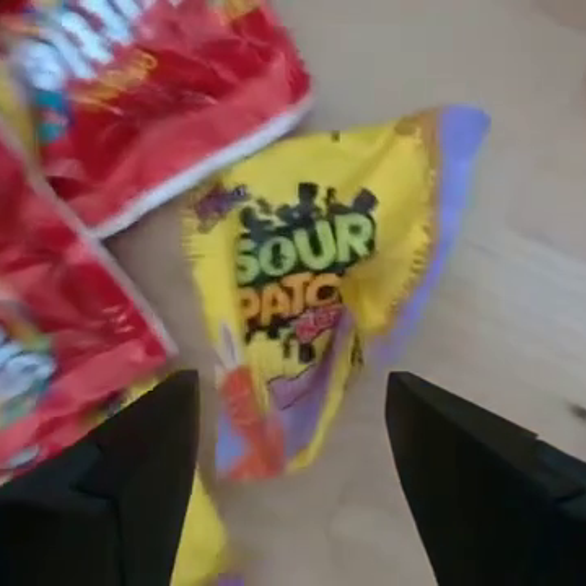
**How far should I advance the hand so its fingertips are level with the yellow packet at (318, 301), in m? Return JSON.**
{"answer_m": 0.015}

